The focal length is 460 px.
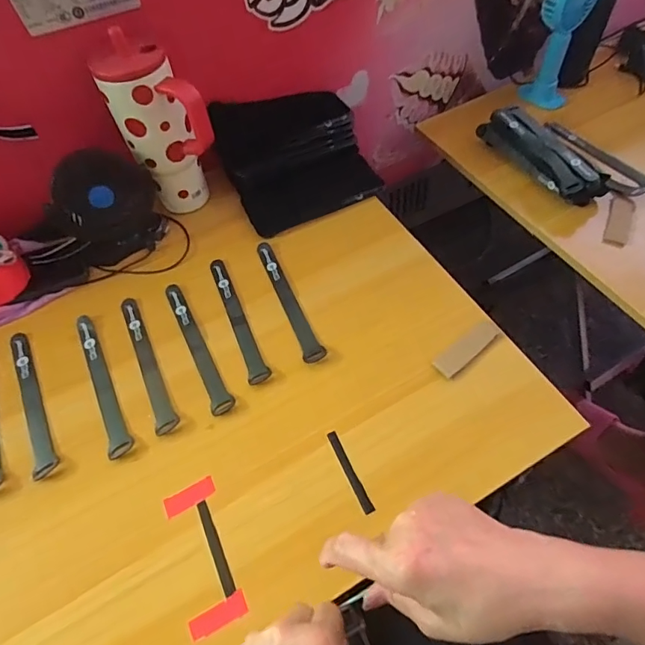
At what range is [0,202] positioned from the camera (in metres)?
0.634

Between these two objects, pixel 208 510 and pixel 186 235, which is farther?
pixel 186 235

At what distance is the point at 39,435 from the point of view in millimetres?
500

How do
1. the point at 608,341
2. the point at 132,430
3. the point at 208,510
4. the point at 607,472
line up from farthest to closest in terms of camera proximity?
the point at 608,341 > the point at 607,472 > the point at 132,430 > the point at 208,510

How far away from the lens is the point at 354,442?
18.46 inches

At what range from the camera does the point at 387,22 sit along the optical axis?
2.180 feet

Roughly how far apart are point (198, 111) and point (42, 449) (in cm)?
40.9

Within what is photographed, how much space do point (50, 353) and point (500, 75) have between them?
889mm

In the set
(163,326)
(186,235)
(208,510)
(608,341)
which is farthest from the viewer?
(608,341)

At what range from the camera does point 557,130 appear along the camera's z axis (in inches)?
29.10

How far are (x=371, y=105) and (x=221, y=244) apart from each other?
374mm

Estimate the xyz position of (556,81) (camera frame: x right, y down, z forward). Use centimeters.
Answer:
(40.0, -41.3, 75.3)

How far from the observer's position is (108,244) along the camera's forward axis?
620 mm

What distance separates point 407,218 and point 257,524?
899 millimetres

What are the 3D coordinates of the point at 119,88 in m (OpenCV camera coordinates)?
(-0.228, -0.264, 0.507)

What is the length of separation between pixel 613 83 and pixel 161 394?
3.129 ft

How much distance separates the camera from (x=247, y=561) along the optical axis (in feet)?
1.381

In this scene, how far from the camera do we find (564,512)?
91.9 cm

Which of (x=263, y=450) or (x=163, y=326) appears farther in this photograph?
(x=163, y=326)

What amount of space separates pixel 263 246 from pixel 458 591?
46.3 centimetres

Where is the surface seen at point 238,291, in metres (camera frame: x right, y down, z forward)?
(-0.106, -0.040, 0.582)

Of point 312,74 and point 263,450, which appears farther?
point 312,74

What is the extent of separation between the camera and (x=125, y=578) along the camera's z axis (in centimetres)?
42.3
